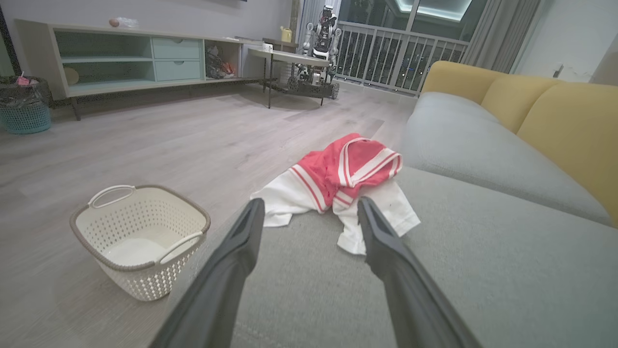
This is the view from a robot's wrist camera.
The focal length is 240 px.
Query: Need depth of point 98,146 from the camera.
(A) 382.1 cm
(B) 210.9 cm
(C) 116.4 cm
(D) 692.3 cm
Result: C
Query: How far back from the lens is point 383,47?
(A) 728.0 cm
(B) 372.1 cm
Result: B
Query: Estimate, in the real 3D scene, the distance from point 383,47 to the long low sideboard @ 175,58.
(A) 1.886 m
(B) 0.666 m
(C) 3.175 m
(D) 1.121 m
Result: C
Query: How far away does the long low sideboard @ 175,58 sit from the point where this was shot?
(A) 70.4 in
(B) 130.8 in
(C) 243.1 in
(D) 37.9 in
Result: A
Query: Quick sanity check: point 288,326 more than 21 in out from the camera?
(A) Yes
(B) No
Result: B
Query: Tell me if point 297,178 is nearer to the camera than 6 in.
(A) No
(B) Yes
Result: A
